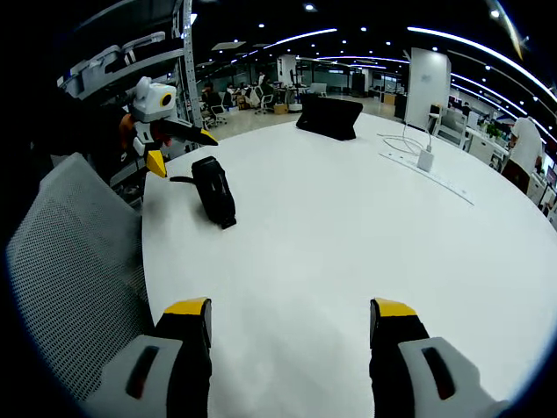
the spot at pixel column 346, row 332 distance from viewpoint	138mm
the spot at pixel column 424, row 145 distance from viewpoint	532mm
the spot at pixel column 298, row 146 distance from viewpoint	498mm
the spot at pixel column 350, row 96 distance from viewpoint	5180mm
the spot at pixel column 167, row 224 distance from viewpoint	284mm
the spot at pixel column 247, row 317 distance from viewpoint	161mm
